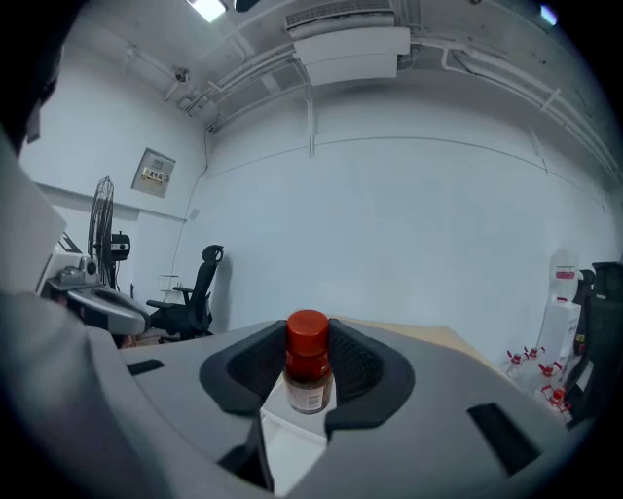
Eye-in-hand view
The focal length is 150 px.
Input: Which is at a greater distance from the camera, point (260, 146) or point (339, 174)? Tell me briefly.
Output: Of the two, point (260, 146) and point (339, 174), the farther is point (260, 146).
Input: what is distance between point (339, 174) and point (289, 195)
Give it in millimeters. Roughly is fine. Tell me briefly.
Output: The real-world distance between point (339, 174) and point (289, 195) is approximately 437 mm.
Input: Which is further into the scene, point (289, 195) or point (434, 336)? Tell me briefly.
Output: Comparing point (434, 336) and point (289, 195), the more distant object is point (289, 195).
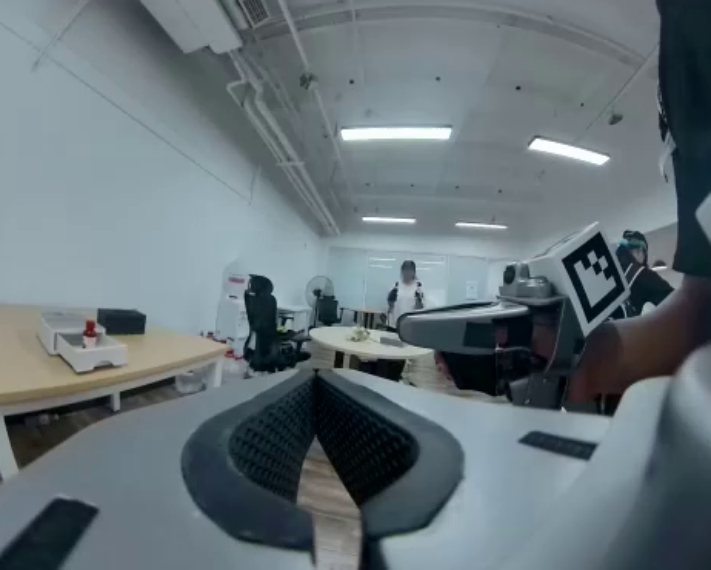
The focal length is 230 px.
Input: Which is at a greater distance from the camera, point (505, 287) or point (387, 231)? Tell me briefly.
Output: Of the two, point (505, 287) and point (387, 231), the farther is point (387, 231).
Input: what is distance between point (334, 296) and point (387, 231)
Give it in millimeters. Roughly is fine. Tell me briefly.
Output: The real-world distance between point (334, 296) and point (387, 231) is approximately 2117 mm.
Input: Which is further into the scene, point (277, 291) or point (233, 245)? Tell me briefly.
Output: Comparing point (233, 245) and point (277, 291), the more distant object is point (277, 291).
